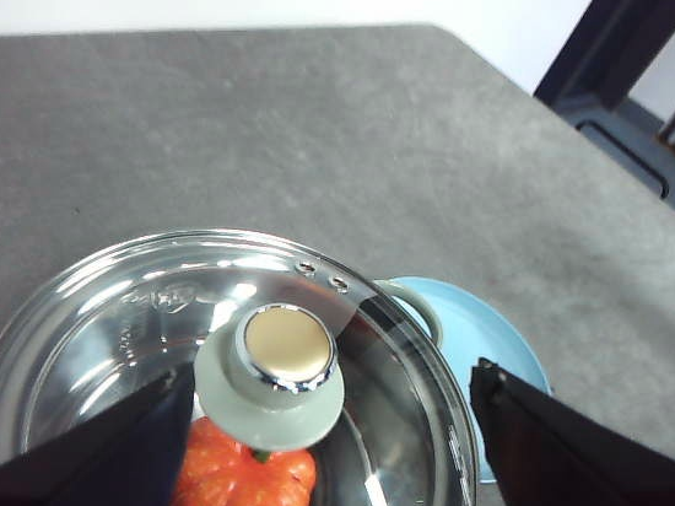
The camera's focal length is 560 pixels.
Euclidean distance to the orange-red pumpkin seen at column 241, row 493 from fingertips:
174 mm
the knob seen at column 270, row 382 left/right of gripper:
left
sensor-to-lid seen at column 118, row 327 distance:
322 mm
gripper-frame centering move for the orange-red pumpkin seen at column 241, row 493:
left 46 mm, down 131 mm
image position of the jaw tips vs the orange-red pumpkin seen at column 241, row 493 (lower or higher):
higher
